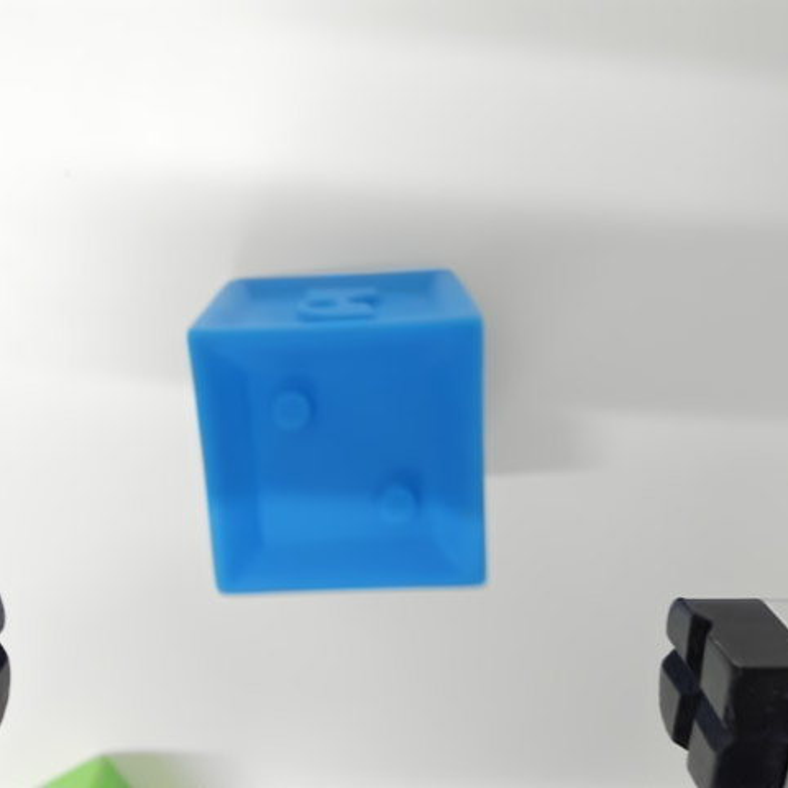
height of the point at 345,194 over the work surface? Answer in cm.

roughly 0.0 cm

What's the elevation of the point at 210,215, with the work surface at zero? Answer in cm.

roughly 0.0 cm

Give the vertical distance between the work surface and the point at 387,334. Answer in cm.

roughly 4.9 cm

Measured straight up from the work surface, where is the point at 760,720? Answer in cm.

roughly 11.6 cm

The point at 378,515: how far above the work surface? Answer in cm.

roughly 4.7 cm

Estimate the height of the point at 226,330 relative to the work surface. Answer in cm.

roughly 5.0 cm

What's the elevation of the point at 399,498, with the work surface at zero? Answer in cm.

roughly 4.8 cm

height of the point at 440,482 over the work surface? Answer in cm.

roughly 4.6 cm

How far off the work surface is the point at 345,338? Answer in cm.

roughly 4.9 cm

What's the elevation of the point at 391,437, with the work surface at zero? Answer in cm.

roughly 4.7 cm

